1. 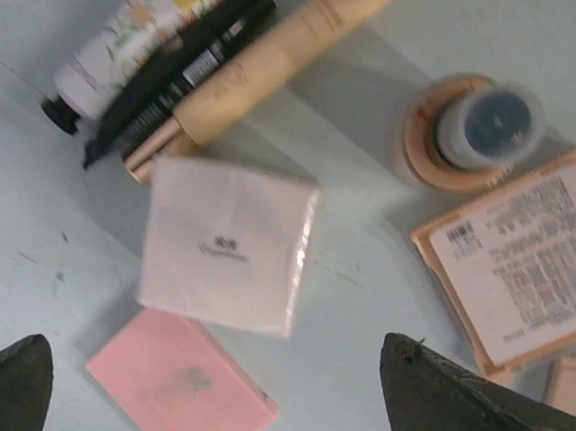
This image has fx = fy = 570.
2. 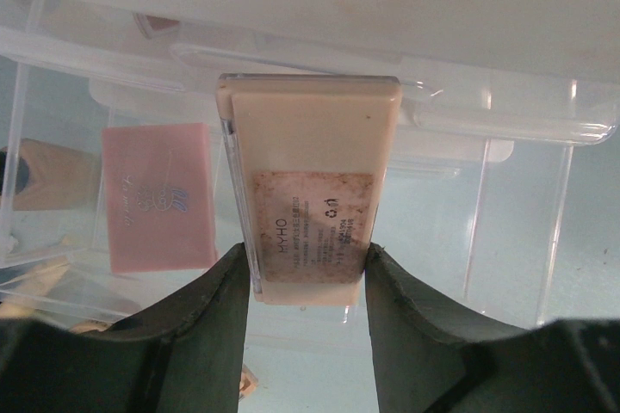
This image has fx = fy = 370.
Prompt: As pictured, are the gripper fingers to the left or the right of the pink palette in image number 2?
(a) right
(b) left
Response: a

